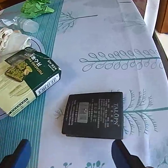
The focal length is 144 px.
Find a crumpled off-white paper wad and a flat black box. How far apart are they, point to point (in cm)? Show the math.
Crumpled off-white paper wad: at (5, 45), depth ~ 19.2 cm
Flat black box: at (94, 113), depth ~ 16.8 cm
Difference in the image plane ~ 16.5 cm
Depth difference = 19.2 - 16.8 = 2.4 cm
Straight-line distance = sqrt(difference in the image plane**2 + depth difference**2) = sqrt(16.5**2 + 2.4**2) = 16.7 cm
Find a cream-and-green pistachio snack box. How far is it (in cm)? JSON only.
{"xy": [22, 80], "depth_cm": 17.7}
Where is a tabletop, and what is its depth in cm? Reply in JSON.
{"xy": [118, 40], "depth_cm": 21.8}
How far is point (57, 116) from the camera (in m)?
0.191
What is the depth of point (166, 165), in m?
0.133
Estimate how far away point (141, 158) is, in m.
0.146
